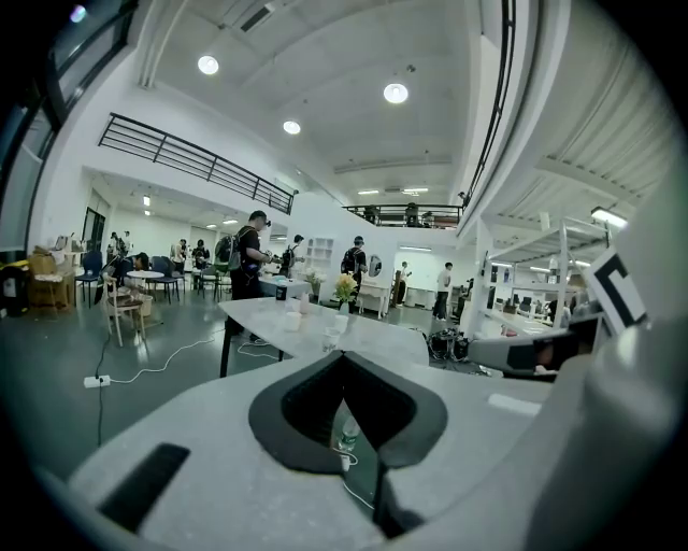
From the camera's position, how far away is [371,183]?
6.52m

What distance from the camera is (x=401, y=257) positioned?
5815mm

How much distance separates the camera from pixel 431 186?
5524 mm

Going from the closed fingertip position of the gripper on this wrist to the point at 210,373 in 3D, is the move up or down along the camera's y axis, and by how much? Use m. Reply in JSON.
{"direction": "down", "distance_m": 0.906}

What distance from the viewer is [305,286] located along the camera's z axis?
8.088 ft

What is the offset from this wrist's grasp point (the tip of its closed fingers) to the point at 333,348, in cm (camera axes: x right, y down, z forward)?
(-4.6, 22.1, 44.0)

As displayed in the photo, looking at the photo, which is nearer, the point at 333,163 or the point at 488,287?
the point at 488,287

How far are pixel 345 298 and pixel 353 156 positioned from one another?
687.8 centimetres

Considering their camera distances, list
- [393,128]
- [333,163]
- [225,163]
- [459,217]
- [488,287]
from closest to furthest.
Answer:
[488,287] → [225,163] → [393,128] → [459,217] → [333,163]

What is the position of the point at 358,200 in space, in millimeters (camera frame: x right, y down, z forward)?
(627, -3132, 6796)

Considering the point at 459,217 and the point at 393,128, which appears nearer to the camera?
the point at 393,128

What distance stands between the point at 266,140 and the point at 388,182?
4899 mm

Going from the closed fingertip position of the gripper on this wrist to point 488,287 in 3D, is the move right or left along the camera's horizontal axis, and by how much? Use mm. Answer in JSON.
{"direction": "right", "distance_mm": 2505}

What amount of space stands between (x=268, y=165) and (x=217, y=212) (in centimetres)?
226.4

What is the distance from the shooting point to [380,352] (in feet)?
2.04

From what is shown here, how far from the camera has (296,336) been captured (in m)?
0.67

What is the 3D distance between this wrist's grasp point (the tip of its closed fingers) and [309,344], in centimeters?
57.7

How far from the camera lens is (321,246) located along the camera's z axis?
188.33 inches

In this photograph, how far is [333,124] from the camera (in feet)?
13.75

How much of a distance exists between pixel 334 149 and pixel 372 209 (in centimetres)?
282.6

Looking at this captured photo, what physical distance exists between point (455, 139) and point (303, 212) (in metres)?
5.64

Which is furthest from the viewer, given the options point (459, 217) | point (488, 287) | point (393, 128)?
point (459, 217)

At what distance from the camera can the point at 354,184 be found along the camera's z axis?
6805 mm

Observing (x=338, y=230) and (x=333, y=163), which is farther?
(x=333, y=163)

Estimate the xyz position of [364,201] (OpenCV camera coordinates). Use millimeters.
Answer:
(894, -3028, 6668)

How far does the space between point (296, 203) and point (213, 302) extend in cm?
413.2

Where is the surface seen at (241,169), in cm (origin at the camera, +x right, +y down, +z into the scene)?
(-298.0, -296.6, 378.4)
